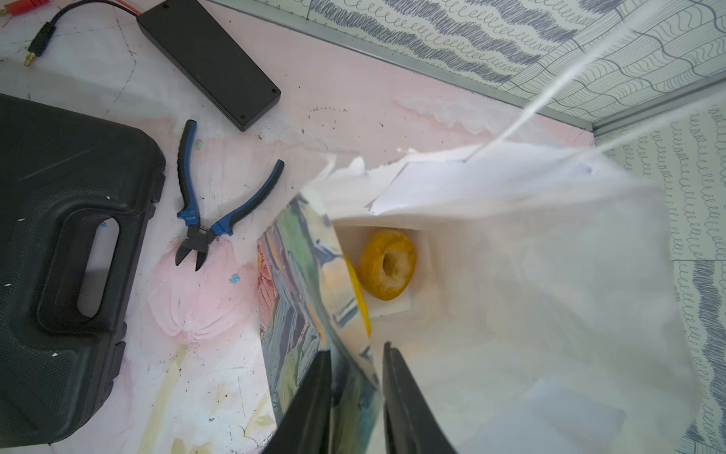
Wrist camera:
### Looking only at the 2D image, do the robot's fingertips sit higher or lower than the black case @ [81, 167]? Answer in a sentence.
The robot's fingertips are lower in the 2D image.

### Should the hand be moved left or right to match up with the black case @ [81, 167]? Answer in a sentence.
With the gripper as reference, the black case @ [81, 167] sits to the left.

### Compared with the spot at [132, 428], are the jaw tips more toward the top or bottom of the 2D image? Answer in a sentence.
The jaw tips are closer to the top edge than the spot at [132, 428].

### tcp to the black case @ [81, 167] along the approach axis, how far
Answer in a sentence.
The remaining forward travel before the fingers are even with the black case @ [81, 167] is 135 mm.

